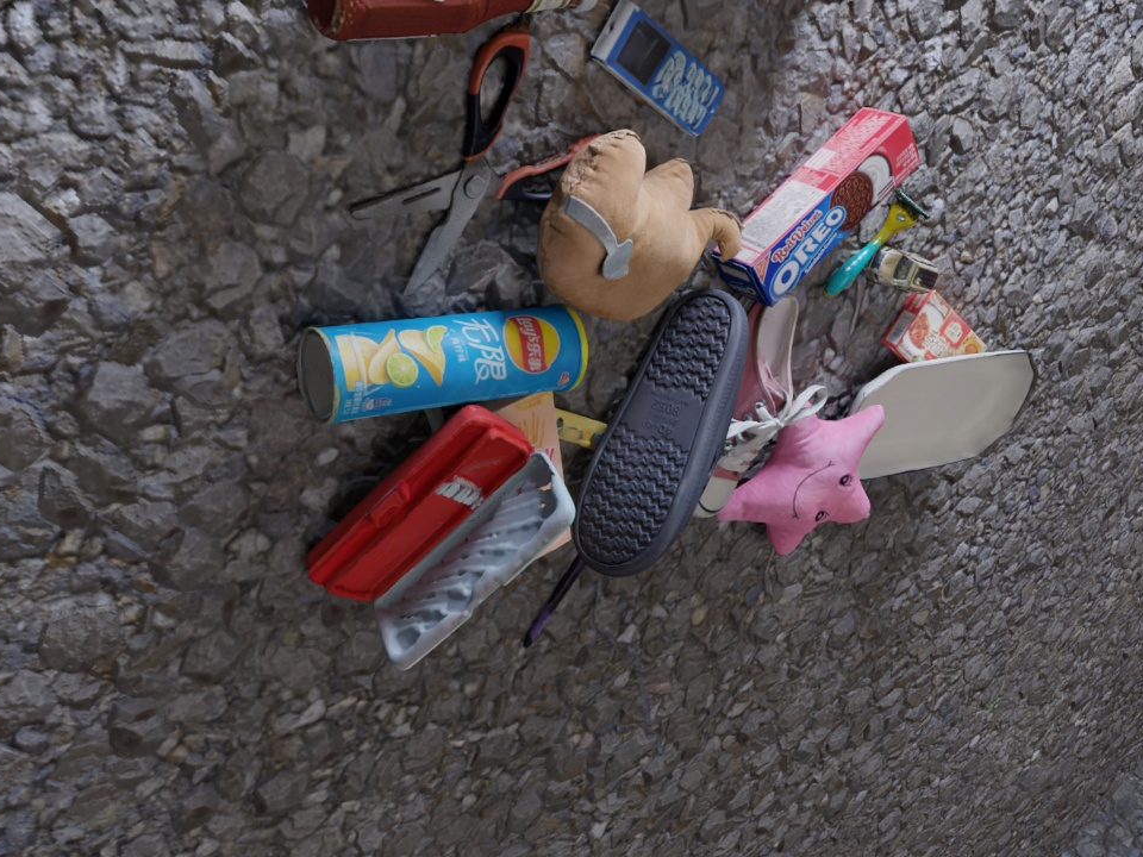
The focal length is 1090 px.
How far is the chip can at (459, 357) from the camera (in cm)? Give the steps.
Edge pixels: (298, 377), (588, 348)
Physical size across the view ≈ 21.8 cm
Apparent size = √((588 − 298)² + (377 − 348)²) = 291 px
Distance from the camera = focal length × physical size / apparent size = 1090 × 21.8 / 291 = 81.7 cm
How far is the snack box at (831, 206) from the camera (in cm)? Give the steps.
Edge pixels: (728, 287), (907, 118)
Physical size across the view ≈ 22.2 cm
Apparent size = √((907 − 728)² + (287 − 118)²) = 246 px
Distance from the camera = focal length × physical size / apparent size = 1090 × 22.2 / 246 = 98.4 cm
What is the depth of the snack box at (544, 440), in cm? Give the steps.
Edge pixels: (518, 396), (567, 543)
Physical size across the view ≈ 13.0 cm
Apparent size = √((567 − 518)² + (543 − 396)²) = 155 px
Distance from the camera = focal length × physical size / apparent size = 1090 × 13.0 / 155 = 91.4 cm
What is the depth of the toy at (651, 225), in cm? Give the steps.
Edge pixels: (550, 291), (691, 166)
Physical size across the view ≈ 15.0 cm
Apparent size = √((691 − 550)² + (291 − 166)²) = 188 px
Distance from the camera = focal length × physical size / apparent size = 1090 × 15.0 / 188 = 87.0 cm
